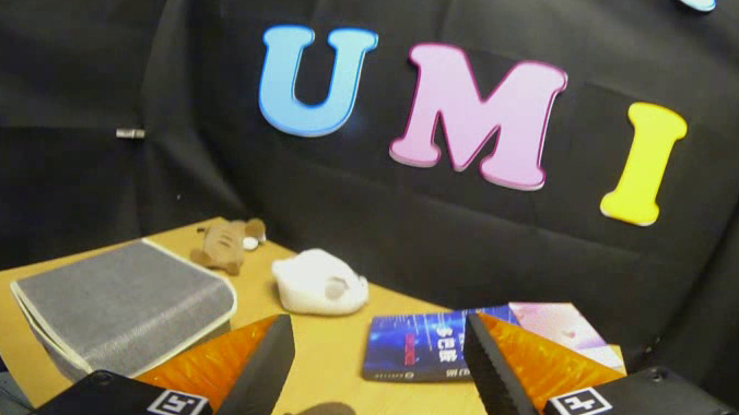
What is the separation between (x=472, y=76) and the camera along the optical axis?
2.282 feet

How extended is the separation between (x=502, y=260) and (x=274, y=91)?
2.460 feet

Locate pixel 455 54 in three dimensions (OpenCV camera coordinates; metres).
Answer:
(0.185, -0.378, 0.693)

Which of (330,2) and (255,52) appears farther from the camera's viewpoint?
(255,52)

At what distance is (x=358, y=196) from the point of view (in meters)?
0.860

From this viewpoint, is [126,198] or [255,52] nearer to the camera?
[255,52]

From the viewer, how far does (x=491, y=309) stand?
603mm

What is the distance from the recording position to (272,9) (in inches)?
32.68

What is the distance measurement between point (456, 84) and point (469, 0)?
0.769 feet

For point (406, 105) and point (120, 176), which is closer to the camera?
point (406, 105)

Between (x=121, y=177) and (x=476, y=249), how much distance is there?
1.142 meters

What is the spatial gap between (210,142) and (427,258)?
761 mm

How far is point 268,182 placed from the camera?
0.961m

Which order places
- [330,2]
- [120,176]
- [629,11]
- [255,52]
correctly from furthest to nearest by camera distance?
1. [120,176]
2. [255,52]
3. [330,2]
4. [629,11]

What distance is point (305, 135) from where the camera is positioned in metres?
0.879

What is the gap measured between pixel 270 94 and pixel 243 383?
3.022ft

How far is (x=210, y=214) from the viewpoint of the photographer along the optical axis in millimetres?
1098

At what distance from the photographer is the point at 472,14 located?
65.7 centimetres

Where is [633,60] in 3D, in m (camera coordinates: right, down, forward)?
(0.569, -0.348, 0.553)

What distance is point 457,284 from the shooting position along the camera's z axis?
32.56 inches

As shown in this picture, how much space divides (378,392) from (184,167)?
3.200ft

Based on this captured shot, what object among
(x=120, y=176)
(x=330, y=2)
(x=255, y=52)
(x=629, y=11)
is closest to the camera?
(x=629, y=11)

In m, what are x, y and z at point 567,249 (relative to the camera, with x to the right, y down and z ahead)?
(0.444, 0.119, 0.719)
